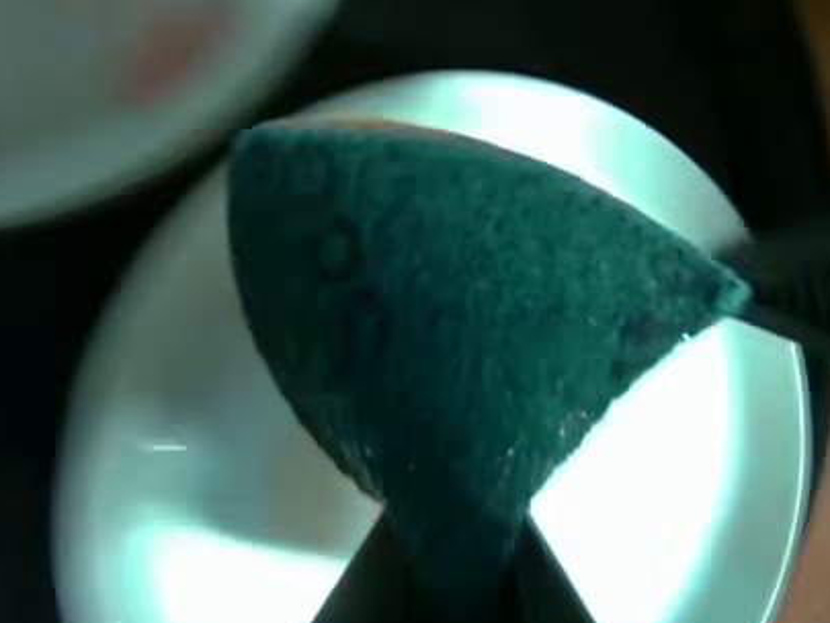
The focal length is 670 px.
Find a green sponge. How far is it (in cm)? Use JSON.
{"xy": [470, 294], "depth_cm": 7.8}
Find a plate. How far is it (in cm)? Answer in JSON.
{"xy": [214, 519], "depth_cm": 14.5}
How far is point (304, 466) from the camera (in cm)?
15.3
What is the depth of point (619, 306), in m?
0.079
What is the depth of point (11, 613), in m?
0.134
